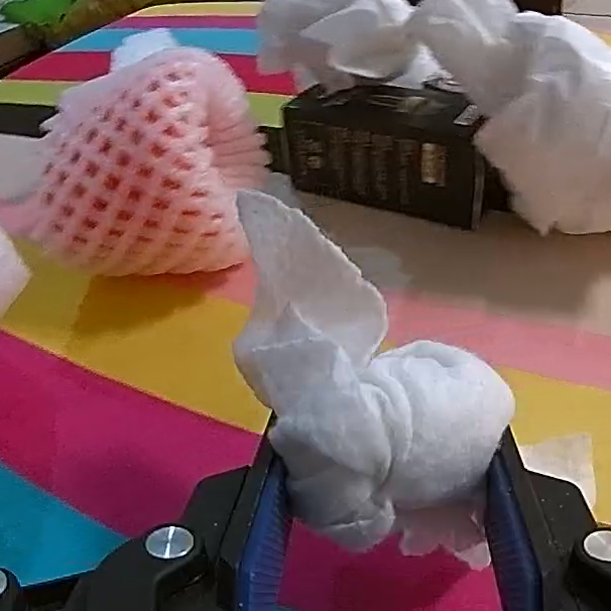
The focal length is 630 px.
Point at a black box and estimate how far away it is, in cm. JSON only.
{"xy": [377, 144], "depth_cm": 23.2}
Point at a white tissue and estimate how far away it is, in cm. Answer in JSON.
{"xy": [388, 440], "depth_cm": 10.1}
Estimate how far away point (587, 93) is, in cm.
18.3
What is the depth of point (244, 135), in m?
0.222
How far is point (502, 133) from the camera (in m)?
0.196
